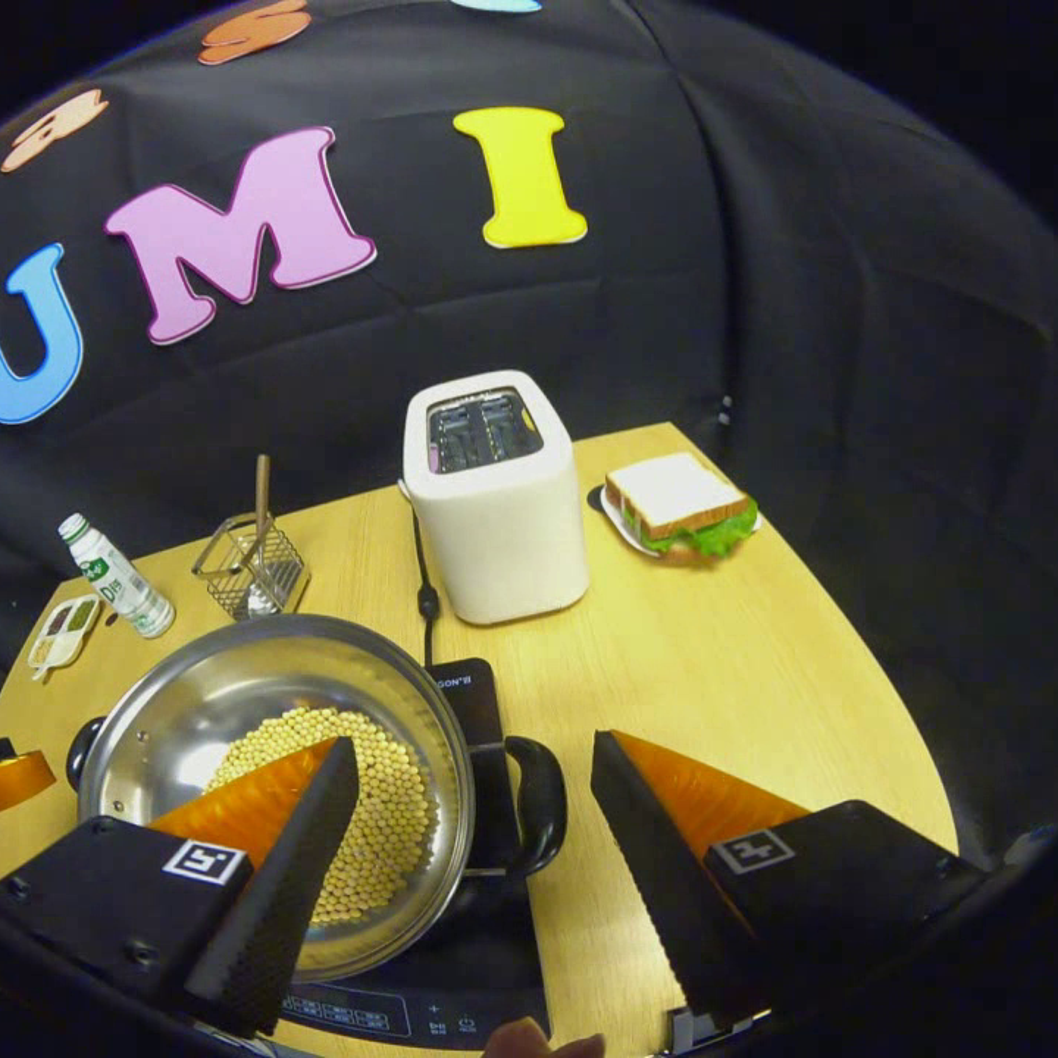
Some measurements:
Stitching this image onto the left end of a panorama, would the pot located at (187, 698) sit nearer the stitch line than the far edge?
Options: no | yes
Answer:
no
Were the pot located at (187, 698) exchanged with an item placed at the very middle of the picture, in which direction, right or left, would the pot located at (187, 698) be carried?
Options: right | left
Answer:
right
